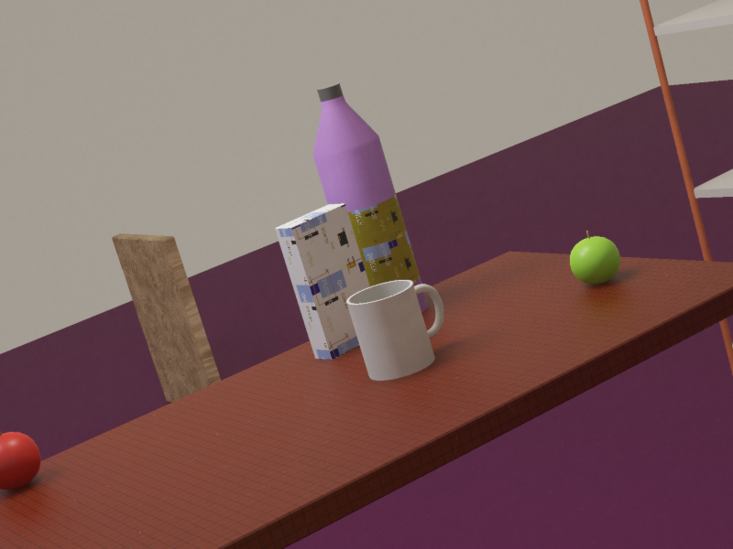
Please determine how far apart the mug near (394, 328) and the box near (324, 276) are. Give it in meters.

approx. 0.19 m

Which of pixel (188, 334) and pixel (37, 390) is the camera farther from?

pixel (37, 390)

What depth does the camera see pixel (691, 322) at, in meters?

approx. 1.66 m

